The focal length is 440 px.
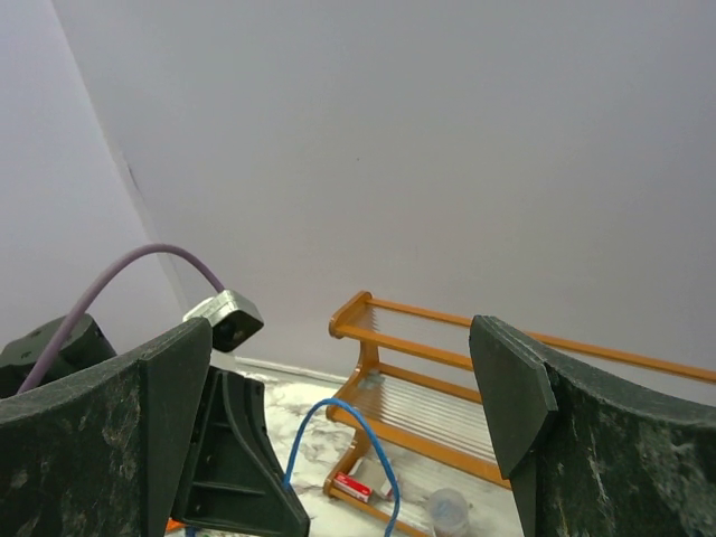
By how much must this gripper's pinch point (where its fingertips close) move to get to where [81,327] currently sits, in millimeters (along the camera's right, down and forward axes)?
(-190, 22, 158)

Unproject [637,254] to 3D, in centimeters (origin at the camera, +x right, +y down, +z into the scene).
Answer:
(40.5, -2.4, 63.8)

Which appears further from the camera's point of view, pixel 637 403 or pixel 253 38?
pixel 253 38

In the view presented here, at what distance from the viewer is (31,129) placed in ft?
2.555

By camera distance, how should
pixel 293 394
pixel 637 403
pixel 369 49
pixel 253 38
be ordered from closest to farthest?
pixel 637 403 → pixel 369 49 → pixel 253 38 → pixel 293 394

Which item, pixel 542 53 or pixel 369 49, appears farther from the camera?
pixel 369 49

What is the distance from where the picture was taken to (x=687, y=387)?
0.489 metres

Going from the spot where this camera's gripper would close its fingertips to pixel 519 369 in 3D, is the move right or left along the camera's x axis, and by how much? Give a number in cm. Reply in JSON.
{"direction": "right", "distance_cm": 4.5}

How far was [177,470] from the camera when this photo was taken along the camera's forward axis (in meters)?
0.120

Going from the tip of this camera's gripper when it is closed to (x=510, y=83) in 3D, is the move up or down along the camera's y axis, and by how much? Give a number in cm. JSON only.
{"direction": "up", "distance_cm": 27.4}

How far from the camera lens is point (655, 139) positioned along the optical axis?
1.847ft

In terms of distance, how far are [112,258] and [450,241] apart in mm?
708

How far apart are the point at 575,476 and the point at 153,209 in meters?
1.054

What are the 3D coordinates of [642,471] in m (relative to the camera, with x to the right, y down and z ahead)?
(0.040, 0.029, 0.062)

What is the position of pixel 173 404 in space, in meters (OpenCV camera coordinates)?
(-0.049, 0.035, 0.116)

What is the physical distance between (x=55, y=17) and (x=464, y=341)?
0.934 meters

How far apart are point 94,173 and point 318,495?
0.758 metres

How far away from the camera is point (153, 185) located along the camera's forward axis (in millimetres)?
953

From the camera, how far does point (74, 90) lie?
0.844 metres

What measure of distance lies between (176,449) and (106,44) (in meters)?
0.957

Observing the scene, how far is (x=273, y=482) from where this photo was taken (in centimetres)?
28.4

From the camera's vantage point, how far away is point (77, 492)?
0.076 meters

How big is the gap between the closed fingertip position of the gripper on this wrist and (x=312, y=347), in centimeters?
86.6

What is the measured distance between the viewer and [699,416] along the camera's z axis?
0.062 metres

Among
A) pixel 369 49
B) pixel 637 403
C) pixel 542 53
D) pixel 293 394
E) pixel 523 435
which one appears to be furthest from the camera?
pixel 293 394

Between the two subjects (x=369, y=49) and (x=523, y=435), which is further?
(x=369, y=49)

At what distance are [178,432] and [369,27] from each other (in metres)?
0.651
